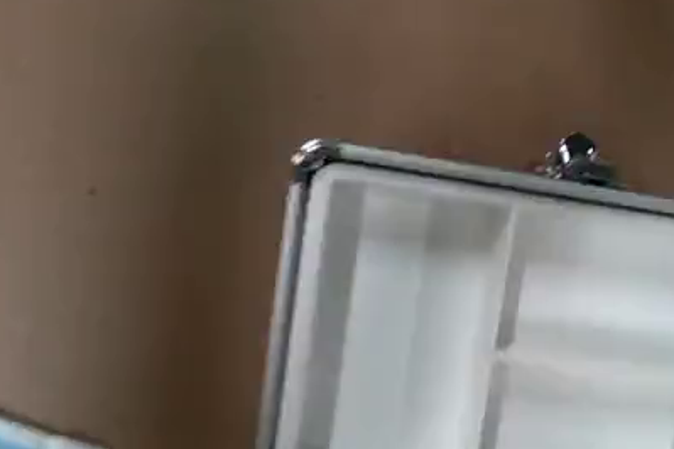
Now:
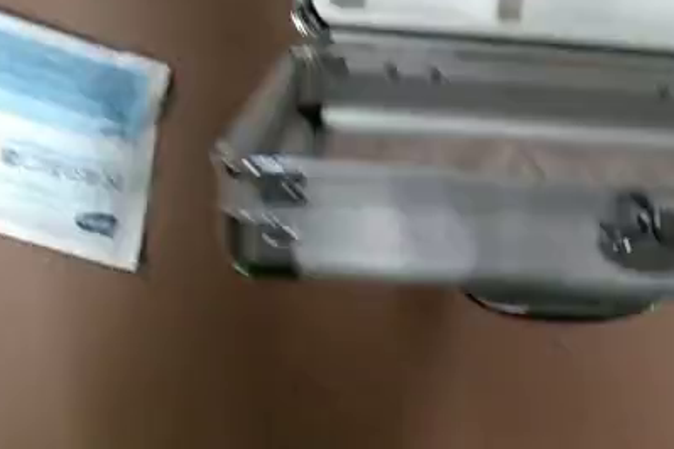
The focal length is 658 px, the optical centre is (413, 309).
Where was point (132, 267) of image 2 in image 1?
out of view
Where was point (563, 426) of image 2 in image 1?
out of view
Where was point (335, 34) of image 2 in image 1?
out of view
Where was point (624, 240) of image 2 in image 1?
out of view
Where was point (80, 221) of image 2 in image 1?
out of view
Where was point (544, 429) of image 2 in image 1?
out of view
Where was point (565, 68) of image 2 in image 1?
out of view
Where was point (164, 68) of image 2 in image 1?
out of view
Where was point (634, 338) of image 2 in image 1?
out of view
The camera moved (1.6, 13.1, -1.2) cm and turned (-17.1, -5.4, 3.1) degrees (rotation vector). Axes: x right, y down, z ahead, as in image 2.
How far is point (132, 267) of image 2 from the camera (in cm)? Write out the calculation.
Same point in image 1: out of view, so can't triangulate
Depth by eye: about 46.8 cm
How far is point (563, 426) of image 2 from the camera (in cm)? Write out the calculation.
Same point in image 1: out of view, so can't triangulate
Depth by eye: about 53.4 cm
